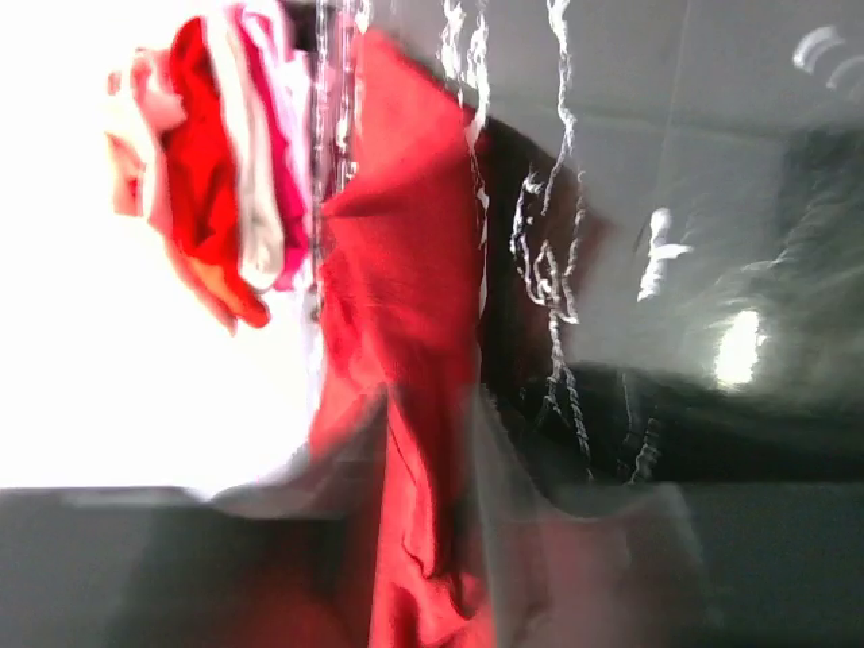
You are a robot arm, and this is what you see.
<question>Along the gripper's forward direction, how far do the fingertips have left to the red cloth at (199, 158) (m)?</question>
<answer>The red cloth at (199, 158) is 0.249 m ahead.</answer>
<question>Which way is the red cloth at (199, 158) from the gripper, left or right?</question>
<answer>Left, that's it.</answer>
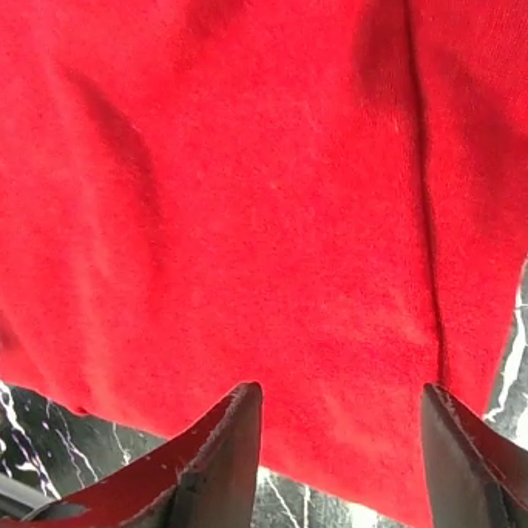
<question>Along the gripper's forward direction, how far do the fingertips have left to the red cloth at (235, 161) (m)?</question>
<answer>The red cloth at (235, 161) is 0.082 m ahead.</answer>
<question>Which way is the red cloth at (235, 161) from the gripper, left or right?</question>
<answer>Left, that's it.</answer>
